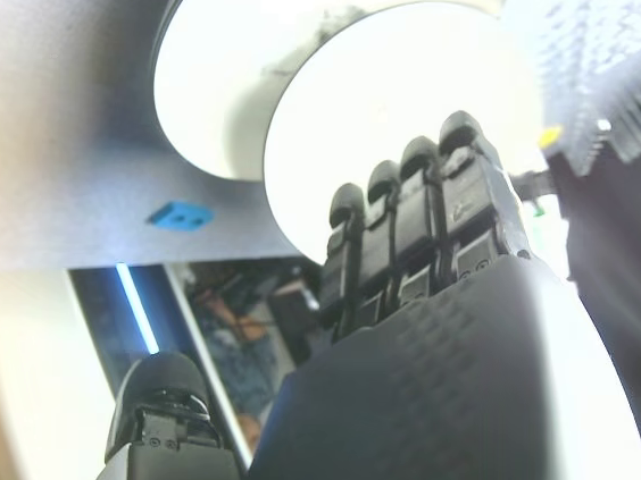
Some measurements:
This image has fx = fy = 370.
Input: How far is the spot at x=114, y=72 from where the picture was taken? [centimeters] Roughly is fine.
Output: 18 cm.
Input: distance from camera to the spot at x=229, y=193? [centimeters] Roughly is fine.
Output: 32 cm.
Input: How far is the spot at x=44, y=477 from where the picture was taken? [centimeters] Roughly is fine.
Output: 43 cm.
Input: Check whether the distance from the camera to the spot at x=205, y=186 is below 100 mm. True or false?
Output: False.
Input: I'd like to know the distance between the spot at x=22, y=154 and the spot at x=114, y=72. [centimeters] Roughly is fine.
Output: 6 cm.
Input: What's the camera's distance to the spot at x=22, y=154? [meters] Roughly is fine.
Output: 0.19 m.
